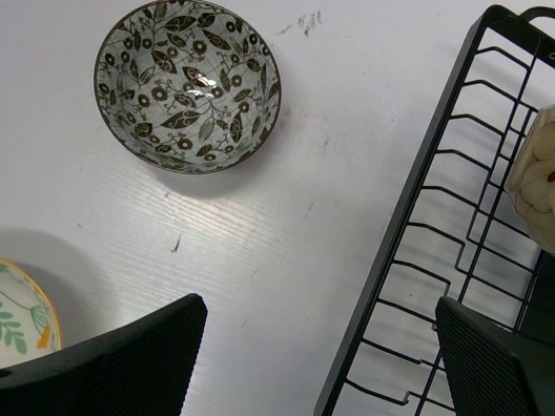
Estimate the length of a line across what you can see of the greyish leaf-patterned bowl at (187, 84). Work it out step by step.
Physical span ≈ 11.8 cm
Opposite edges: (94, 87), (281, 87)
Span in the image = 281 - 94 = 187 px
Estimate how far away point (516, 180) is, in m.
0.244
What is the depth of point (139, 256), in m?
0.310
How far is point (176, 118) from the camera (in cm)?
31.0
